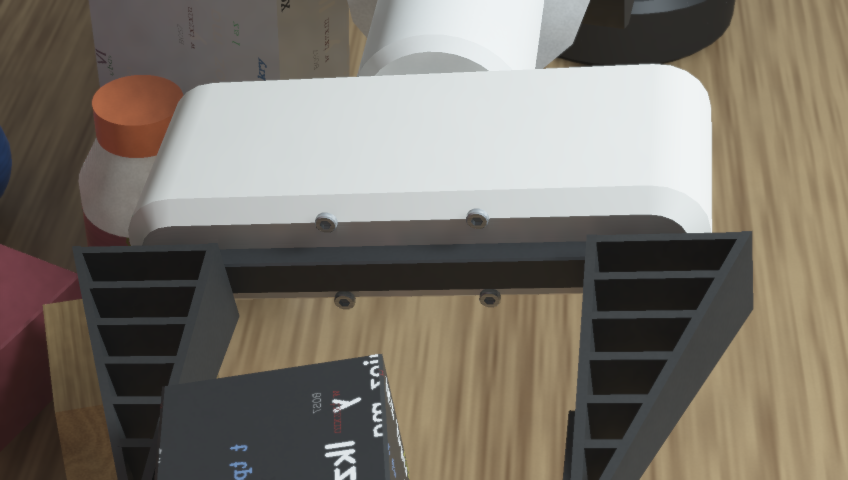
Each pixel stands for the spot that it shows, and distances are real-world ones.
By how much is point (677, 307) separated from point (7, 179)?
36.7 cm

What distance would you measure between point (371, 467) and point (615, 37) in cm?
46.0

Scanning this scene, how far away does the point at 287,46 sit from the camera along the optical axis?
0.542 m

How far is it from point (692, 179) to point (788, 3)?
0.462 metres

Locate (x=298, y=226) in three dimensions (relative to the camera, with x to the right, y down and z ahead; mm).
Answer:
(-28, -3, 359)

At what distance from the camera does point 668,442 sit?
0.553 metres

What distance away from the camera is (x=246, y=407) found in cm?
30.8

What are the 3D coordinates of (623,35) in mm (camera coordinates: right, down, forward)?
(90, -92, 721)

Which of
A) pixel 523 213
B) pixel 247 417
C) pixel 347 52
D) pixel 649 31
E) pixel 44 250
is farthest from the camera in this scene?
pixel 649 31

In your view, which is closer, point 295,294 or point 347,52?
point 295,294

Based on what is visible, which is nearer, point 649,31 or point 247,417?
point 247,417

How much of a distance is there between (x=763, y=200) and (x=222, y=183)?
1.141ft

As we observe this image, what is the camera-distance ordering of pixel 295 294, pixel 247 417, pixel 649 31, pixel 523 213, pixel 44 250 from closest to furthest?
pixel 247 417, pixel 523 213, pixel 295 294, pixel 44 250, pixel 649 31

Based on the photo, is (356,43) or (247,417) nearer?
(247,417)

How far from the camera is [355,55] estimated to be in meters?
0.741

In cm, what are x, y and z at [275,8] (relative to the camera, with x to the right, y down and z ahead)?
(-4.9, -7.6, 52.9)

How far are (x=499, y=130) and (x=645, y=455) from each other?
90 millimetres

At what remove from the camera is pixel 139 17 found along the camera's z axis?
0.580 m

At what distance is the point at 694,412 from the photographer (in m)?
0.565

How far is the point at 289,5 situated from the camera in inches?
21.01

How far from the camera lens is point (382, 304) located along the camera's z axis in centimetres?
60.6

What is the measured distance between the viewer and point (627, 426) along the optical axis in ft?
1.031

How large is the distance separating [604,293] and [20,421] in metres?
0.281
